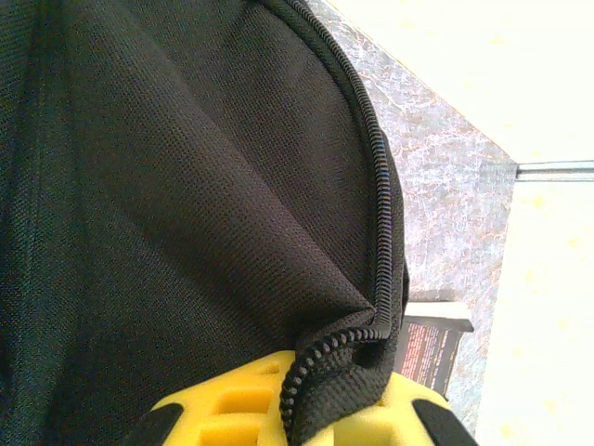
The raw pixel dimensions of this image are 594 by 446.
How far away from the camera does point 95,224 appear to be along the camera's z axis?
0.412 ft

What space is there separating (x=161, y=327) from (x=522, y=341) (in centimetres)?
73.4

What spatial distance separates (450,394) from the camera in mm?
533

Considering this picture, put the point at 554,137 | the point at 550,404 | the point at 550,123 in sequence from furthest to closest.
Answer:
1. the point at 550,404
2. the point at 554,137
3. the point at 550,123

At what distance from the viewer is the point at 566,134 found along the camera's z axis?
531 millimetres

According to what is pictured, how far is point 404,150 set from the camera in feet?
1.337

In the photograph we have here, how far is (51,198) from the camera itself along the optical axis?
125mm

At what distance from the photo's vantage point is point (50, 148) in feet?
0.400

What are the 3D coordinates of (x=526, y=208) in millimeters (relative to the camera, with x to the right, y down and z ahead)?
(451, -29, 697)

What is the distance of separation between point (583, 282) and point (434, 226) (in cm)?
35.7

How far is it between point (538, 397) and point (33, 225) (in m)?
0.783

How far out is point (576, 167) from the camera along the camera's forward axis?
24.74 inches

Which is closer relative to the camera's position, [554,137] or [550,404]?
[554,137]

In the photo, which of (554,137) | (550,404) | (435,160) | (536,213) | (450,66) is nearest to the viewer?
(450,66)

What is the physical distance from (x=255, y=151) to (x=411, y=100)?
333 mm

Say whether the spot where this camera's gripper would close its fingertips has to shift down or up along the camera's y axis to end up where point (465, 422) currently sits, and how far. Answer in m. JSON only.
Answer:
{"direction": "down", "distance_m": 0.290}

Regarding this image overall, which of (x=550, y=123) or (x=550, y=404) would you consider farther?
(x=550, y=404)

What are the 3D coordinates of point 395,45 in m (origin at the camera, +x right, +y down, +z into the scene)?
(0.107, -0.184, 0.375)

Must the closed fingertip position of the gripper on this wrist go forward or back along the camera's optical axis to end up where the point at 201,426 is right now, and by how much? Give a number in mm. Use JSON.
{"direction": "back", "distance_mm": 36}

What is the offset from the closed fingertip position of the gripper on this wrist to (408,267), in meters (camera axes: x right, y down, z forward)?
(0.137, 0.017, 0.341)

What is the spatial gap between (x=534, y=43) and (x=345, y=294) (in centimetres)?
38.7

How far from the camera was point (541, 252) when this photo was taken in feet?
2.186

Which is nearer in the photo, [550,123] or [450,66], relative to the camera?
[450,66]

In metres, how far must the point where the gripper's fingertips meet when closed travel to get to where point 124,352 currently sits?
0.069

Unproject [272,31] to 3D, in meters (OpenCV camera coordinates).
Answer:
(-0.008, -0.076, 0.143)

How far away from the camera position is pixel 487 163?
0.560m

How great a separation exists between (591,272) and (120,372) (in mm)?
742
